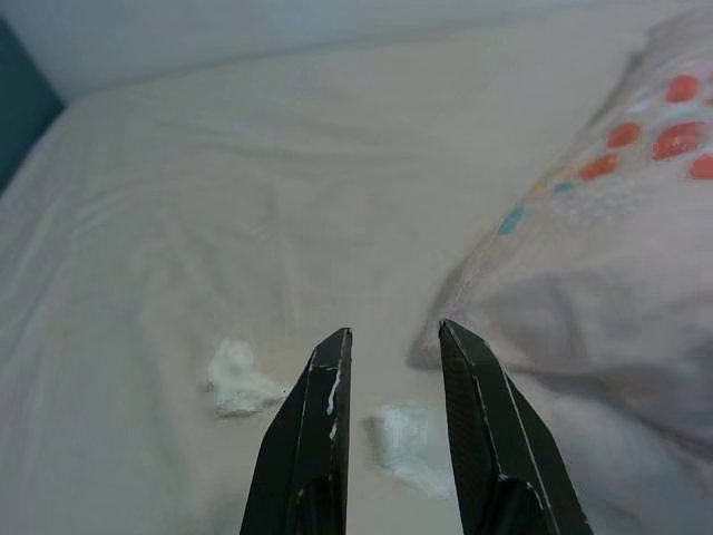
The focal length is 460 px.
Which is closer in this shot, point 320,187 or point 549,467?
point 549,467

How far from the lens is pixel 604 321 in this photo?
30.0cm

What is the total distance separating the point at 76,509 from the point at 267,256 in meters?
0.273

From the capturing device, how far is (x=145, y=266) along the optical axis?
51.2 centimetres

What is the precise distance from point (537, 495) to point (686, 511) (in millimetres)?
305

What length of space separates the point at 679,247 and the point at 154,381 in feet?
1.362

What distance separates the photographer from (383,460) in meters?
0.327

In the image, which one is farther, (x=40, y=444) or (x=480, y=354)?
(x=40, y=444)

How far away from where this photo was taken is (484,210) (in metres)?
0.507

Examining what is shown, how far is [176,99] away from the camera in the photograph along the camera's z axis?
811 millimetres

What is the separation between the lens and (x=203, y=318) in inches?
17.56

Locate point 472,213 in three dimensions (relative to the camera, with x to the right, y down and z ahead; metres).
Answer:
(0.124, -0.058, 0.507)

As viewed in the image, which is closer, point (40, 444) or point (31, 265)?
point (40, 444)

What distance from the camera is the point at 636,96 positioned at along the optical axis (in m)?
0.434

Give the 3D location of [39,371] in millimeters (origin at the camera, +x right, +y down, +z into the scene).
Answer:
(-298, 98, 422)

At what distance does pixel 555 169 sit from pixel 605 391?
21.1cm

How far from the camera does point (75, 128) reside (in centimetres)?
78.2

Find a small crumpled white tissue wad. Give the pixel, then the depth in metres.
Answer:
(410, 444), 0.332 metres
